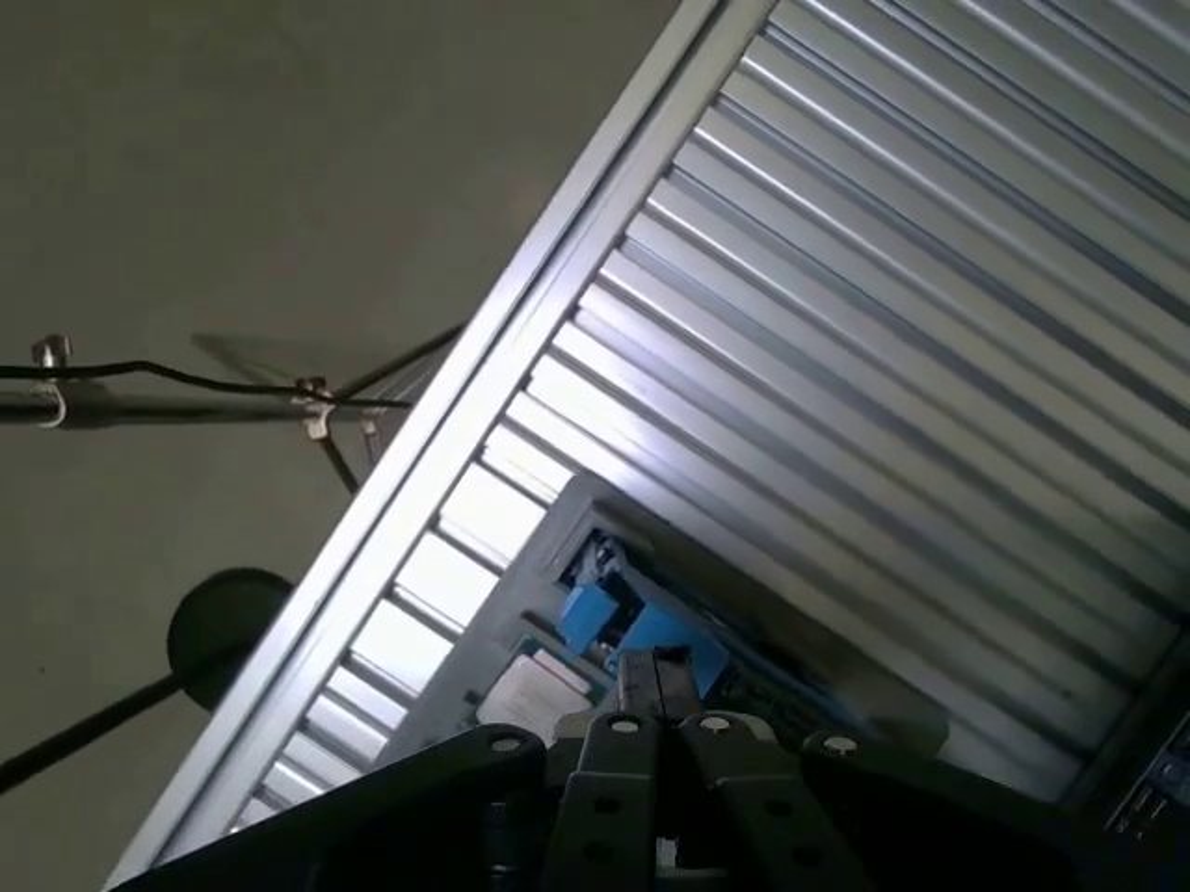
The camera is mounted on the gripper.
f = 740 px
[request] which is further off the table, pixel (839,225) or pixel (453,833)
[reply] pixel (453,833)
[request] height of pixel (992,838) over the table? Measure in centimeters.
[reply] 25.3
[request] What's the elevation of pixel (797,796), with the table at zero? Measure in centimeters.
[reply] 25.1
